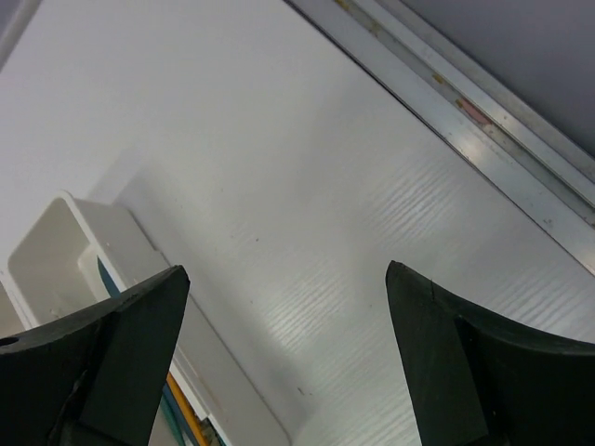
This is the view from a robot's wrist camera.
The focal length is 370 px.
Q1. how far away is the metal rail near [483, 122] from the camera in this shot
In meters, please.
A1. 0.234

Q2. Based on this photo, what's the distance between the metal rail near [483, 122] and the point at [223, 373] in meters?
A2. 0.246

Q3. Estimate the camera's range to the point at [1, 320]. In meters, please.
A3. 0.344

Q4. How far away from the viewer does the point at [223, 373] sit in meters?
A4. 0.264

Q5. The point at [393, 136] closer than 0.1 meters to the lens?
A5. no

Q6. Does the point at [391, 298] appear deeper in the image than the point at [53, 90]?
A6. no

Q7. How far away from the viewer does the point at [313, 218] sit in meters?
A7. 0.269

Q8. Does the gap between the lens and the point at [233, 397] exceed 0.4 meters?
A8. no

